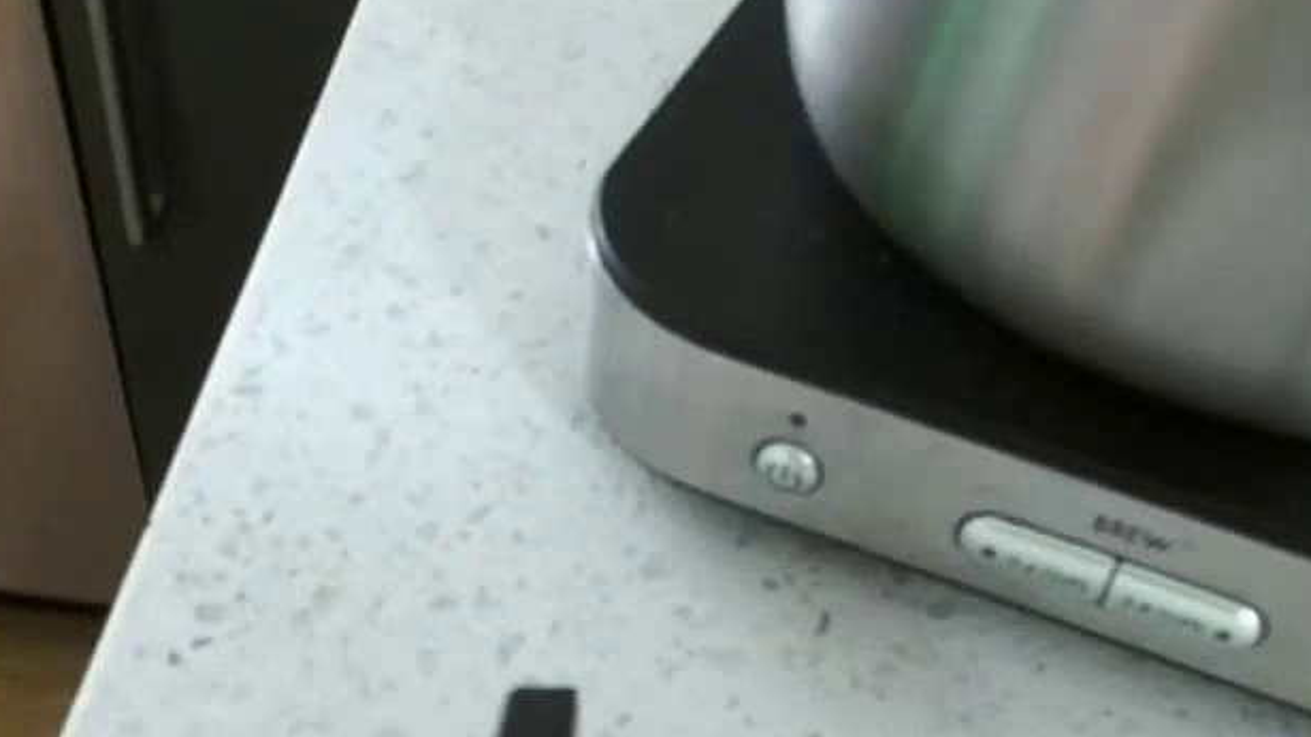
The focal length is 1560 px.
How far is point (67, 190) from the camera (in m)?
0.91
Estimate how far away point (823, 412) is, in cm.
20.4
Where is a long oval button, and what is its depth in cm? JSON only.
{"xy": [1160, 599], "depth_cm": 20.4}
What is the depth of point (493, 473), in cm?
23.4
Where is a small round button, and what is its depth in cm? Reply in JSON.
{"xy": [783, 461], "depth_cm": 21.3}
